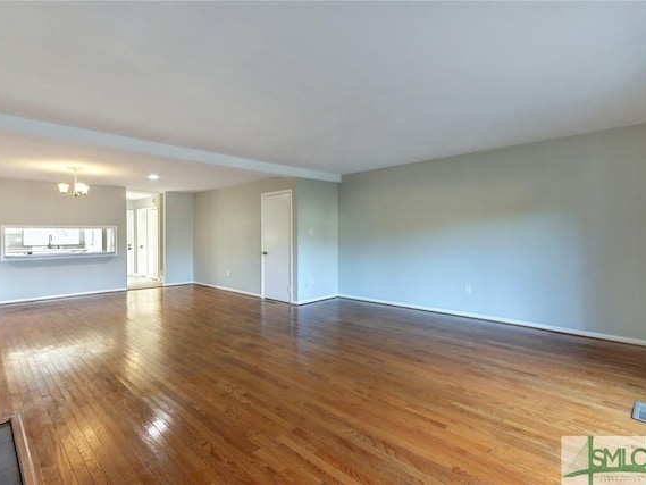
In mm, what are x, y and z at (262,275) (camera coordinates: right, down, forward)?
(-1187, 646, 6698)

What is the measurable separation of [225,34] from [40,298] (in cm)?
685

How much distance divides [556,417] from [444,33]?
8.57 feet

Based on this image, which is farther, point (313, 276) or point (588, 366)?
point (313, 276)

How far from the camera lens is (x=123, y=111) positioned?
3098 millimetres

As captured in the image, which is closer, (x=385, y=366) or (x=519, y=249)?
(x=385, y=366)

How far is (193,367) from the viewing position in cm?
322

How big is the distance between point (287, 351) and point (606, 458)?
8.60 feet

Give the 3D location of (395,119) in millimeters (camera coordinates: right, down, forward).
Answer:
(732, -1242, 3491)

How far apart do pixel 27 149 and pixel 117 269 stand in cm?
390

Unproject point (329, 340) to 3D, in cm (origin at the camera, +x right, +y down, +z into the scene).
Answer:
(8, 117, 410)

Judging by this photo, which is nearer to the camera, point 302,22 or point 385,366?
point 302,22

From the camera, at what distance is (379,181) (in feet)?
20.0

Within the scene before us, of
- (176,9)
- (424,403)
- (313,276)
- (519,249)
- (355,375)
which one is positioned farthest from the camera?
(313,276)

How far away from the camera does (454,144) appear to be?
14.9 ft

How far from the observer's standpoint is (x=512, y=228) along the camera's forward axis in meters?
4.68

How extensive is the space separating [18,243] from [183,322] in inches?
155

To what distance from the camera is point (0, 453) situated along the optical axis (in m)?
1.96

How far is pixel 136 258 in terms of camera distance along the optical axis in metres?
10.2

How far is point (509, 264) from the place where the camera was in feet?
15.4

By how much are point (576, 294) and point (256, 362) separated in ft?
12.6

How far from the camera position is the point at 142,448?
2.00m

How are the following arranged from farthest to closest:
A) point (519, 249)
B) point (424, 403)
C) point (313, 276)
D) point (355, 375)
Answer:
point (313, 276), point (519, 249), point (355, 375), point (424, 403)
